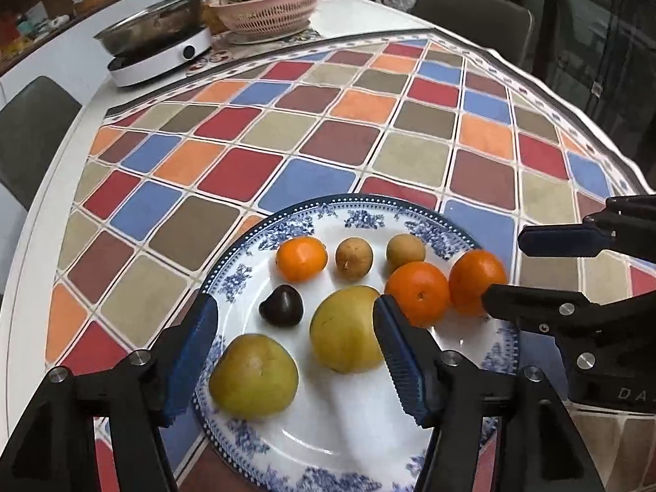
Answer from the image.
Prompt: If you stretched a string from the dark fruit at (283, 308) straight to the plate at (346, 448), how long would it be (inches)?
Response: Estimated: 3.7 inches.

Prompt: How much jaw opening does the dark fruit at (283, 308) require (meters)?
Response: 0.025 meters or so.

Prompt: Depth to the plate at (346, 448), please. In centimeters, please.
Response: 13.4 centimeters from the camera.

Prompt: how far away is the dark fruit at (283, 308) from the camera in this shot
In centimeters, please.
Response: Around 17.7 centimeters.

